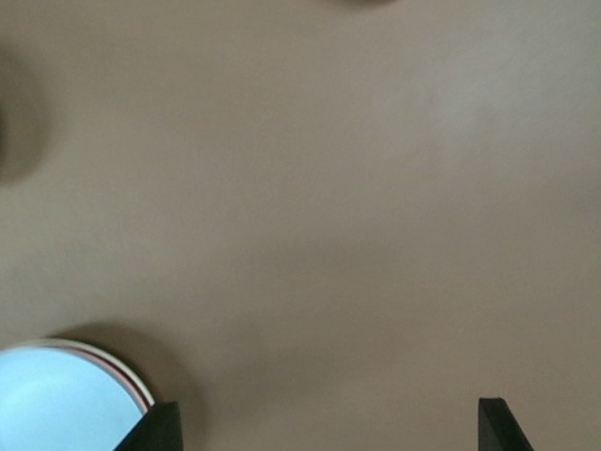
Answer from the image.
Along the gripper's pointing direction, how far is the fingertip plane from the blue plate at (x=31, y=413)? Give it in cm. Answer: 27.8 cm
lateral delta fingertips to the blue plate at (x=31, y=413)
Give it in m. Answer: 0.289 m to the left
